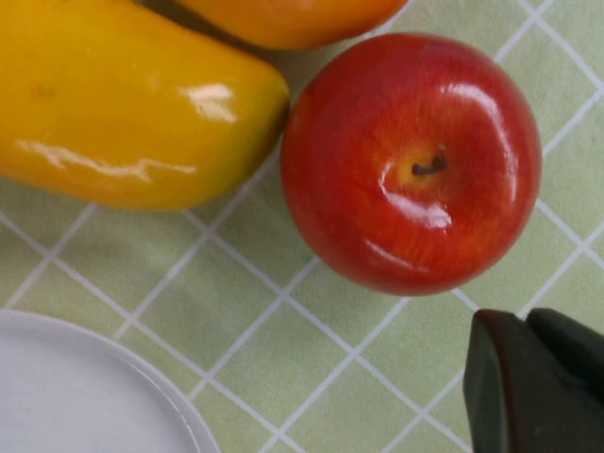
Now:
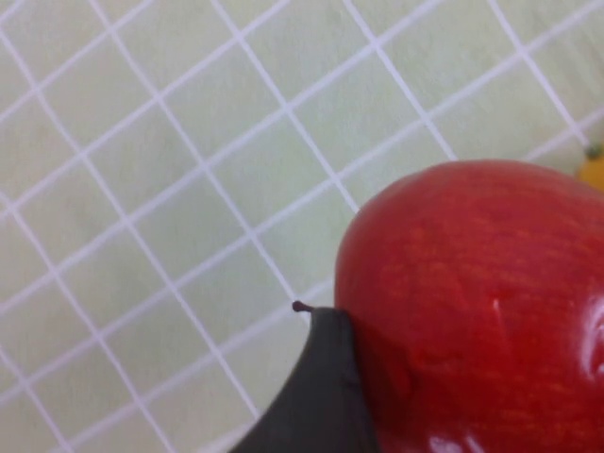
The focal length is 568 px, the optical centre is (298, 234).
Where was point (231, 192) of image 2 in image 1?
out of view
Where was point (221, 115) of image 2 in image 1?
out of view
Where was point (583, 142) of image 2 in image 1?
out of view
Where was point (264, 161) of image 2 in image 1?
out of view
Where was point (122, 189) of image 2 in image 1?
out of view
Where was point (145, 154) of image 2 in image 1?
out of view
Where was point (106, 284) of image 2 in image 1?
out of view
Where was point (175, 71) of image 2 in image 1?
out of view
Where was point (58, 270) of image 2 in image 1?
out of view
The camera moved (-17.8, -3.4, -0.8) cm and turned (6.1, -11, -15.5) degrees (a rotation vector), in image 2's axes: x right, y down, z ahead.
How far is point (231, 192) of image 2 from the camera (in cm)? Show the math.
In image 1: out of view, so can't triangulate
Depth by eye ≈ 27.3 cm
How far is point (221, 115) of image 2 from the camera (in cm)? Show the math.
In image 1: out of view, so can't triangulate
Depth by eye ≈ 27.1 cm
